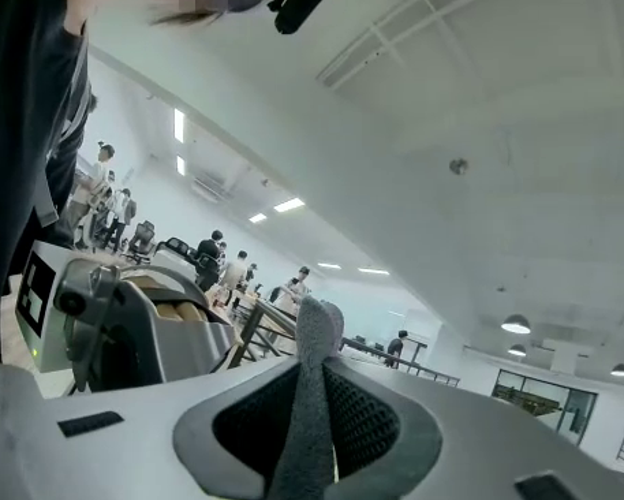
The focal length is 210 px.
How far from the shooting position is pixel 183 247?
2691 mm

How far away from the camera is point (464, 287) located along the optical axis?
3.947 metres

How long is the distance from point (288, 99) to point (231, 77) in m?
0.644

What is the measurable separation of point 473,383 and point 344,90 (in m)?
7.918

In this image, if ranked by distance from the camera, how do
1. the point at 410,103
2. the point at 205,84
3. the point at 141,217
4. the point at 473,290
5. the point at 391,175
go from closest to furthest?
the point at 205,84, the point at 410,103, the point at 391,175, the point at 473,290, the point at 141,217

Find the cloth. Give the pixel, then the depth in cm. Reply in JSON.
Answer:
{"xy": [302, 443], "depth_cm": 8.4}

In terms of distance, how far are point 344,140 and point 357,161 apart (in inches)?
11.96

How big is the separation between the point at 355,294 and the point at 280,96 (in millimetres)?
5202

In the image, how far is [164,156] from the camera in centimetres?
508.1

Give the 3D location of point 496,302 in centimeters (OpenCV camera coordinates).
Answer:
(469.3, 128.9, 411.3)

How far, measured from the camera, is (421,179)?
286.5cm

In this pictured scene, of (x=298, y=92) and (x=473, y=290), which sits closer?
(x=298, y=92)

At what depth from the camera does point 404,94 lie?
6.256ft

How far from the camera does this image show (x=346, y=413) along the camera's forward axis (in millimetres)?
79

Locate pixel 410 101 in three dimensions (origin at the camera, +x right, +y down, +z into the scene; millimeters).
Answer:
(1111, -1700, 1952)

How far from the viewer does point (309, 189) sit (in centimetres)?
224.1

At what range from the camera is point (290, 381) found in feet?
0.298

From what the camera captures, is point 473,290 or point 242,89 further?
point 473,290
